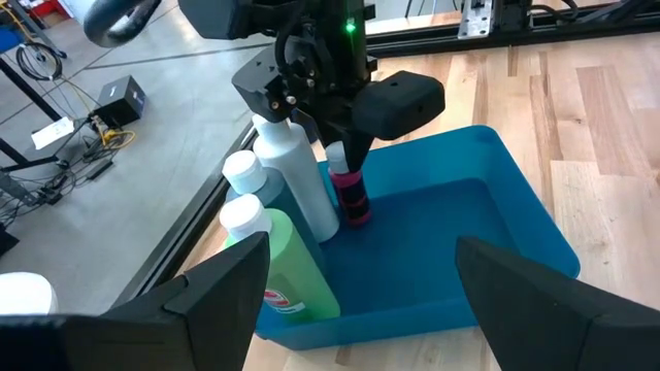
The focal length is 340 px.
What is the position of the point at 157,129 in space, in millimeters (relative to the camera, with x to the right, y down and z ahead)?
(-1442, -485, 2725)

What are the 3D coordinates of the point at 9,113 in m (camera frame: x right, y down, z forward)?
(-3.487, -0.805, 3.569)

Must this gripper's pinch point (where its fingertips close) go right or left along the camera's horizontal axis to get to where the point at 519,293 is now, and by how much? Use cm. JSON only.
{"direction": "right", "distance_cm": 3.3}

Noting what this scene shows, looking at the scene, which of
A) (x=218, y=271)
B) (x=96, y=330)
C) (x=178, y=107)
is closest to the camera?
(x=96, y=330)

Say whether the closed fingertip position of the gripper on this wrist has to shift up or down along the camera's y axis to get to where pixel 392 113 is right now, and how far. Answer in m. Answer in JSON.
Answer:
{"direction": "up", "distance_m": 0.068}

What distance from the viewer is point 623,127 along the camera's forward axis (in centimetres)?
38.0

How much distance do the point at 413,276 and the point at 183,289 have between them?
0.940 feet

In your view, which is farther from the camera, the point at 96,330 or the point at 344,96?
the point at 344,96

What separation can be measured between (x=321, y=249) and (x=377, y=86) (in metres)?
0.199

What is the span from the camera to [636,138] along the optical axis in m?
0.365

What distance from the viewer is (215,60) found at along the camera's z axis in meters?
3.416

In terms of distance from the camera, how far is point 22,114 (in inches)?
140.40

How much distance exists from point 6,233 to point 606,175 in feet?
9.671

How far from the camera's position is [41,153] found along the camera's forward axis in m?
2.769

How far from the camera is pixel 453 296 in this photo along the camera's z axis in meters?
0.301

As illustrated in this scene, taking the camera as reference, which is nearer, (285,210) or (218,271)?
(218,271)

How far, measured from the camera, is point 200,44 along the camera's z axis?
12.684ft

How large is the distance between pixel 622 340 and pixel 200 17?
23.2cm

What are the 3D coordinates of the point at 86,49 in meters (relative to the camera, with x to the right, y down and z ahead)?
(-3.536, -1.985, 4.729)

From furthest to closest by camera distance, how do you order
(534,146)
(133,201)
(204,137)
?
(204,137) → (133,201) → (534,146)

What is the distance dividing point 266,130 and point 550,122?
1.173 ft

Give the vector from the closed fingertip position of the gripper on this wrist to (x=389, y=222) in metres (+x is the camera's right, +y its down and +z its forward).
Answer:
(0.053, 0.019, 0.267)

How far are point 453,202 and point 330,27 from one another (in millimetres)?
231

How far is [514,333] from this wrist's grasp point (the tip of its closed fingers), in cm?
4.8

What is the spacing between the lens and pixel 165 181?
2.185 metres

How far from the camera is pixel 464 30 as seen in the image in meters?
0.589

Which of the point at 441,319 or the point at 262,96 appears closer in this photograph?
the point at 262,96
